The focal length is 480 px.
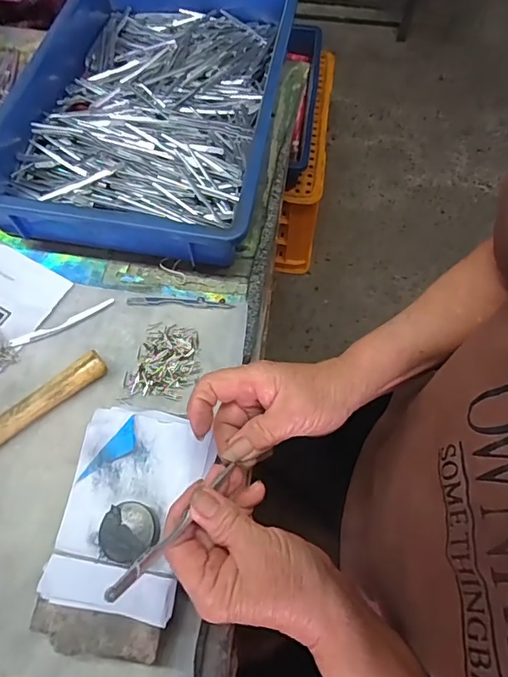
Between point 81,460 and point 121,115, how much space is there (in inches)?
15.36

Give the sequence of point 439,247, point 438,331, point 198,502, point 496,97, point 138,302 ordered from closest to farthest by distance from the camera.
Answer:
point 198,502 < point 438,331 < point 138,302 < point 439,247 < point 496,97

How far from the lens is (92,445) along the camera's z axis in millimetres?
387

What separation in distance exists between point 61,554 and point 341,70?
1417mm

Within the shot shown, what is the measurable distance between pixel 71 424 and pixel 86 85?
1.373ft

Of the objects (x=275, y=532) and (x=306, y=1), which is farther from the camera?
(x=306, y=1)

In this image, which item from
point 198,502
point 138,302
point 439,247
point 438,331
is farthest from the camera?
point 439,247

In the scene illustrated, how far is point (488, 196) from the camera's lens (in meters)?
1.157

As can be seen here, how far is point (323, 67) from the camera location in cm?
102.0

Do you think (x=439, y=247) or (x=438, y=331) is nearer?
(x=438, y=331)

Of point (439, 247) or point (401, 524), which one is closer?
point (401, 524)

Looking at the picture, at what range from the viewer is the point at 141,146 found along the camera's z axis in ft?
1.718

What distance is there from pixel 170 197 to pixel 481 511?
39.2cm

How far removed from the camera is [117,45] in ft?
2.069

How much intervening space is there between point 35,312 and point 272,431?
287 mm

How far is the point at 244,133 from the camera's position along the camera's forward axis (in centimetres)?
54.2

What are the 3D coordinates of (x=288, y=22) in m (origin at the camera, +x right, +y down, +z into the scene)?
(0.046, -0.421, 0.602)

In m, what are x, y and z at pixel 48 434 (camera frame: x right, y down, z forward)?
(-0.177, 0.080, 0.430)

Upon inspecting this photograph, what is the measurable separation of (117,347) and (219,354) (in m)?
0.100

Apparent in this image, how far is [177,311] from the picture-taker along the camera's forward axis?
0.485 meters

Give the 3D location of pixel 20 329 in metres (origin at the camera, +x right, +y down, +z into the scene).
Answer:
(-0.225, -0.011, 0.472)

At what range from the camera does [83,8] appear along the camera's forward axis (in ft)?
2.081

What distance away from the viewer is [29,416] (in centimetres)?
42.8
